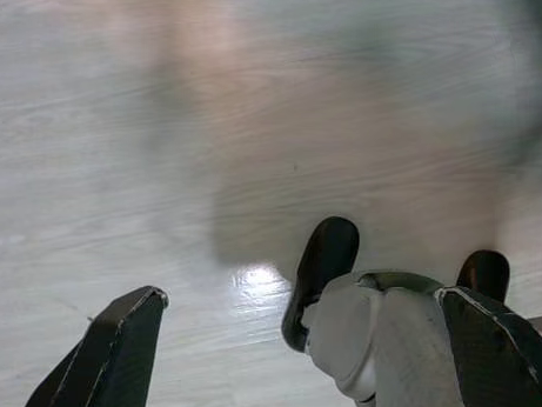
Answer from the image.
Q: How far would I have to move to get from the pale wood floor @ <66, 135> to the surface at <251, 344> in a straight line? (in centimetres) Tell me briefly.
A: That's roughly 38.1 cm.
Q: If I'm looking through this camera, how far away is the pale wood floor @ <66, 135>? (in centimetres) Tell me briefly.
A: It's roughly 64.2 cm from the lens.
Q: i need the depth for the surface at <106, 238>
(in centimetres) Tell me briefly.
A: It's roughly 65.3 cm from the lens.
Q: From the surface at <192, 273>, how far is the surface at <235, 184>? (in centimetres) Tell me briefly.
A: approx 13.7 cm
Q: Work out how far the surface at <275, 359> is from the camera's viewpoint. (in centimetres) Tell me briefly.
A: About 68.3 cm from the camera.
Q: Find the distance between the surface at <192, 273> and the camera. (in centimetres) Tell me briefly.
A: That's 66.0 cm.
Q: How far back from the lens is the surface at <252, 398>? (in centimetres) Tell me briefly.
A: 68.5 cm or so.
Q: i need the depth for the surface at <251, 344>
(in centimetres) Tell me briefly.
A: 67.7 cm from the camera.
